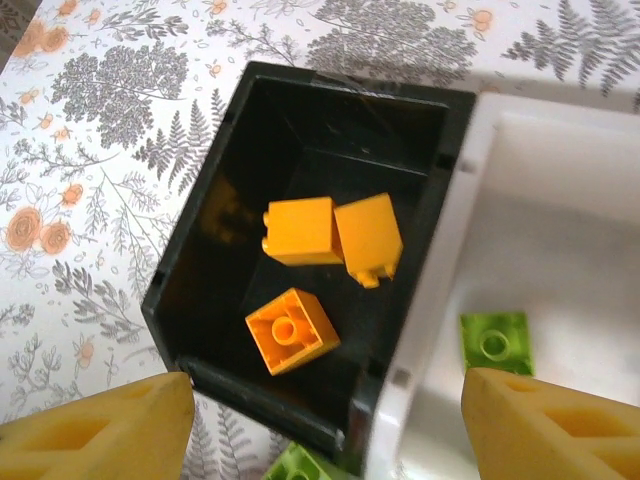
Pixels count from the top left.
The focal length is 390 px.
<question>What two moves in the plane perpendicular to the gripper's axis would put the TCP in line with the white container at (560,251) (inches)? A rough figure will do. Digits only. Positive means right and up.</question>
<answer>(5, -1)</answer>
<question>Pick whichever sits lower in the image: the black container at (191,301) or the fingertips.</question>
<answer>the fingertips</answer>
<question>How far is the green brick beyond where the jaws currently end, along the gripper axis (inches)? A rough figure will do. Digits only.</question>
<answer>3</answer>
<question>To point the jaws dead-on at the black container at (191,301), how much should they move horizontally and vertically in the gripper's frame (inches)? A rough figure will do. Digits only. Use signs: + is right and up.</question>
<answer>(-3, -2)</answer>
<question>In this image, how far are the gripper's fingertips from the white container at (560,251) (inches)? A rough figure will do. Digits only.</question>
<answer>7</answer>
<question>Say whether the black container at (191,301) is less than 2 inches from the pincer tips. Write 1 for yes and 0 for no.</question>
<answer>0</answer>
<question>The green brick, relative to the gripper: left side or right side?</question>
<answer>right</answer>
